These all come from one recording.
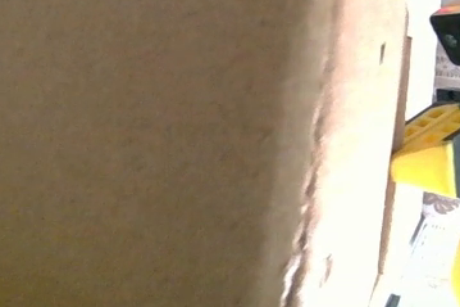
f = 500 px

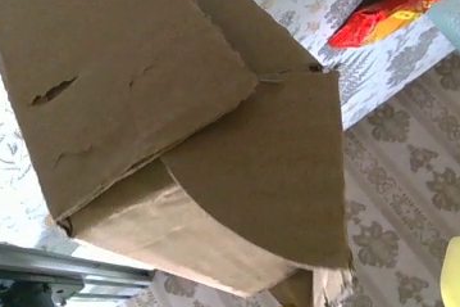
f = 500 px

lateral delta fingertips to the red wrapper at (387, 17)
17.1cm right.
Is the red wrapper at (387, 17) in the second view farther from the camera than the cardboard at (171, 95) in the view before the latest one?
Yep.
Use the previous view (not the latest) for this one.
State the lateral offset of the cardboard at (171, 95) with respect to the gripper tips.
0.5cm left.
